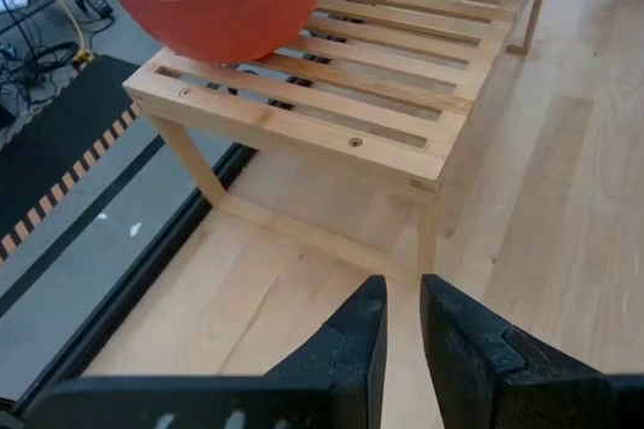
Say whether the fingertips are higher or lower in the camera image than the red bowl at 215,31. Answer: Lower.
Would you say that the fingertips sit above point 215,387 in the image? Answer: Yes.
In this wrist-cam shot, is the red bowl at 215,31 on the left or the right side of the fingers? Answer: Left.
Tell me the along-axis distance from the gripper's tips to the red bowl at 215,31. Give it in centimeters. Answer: 15.5 cm.
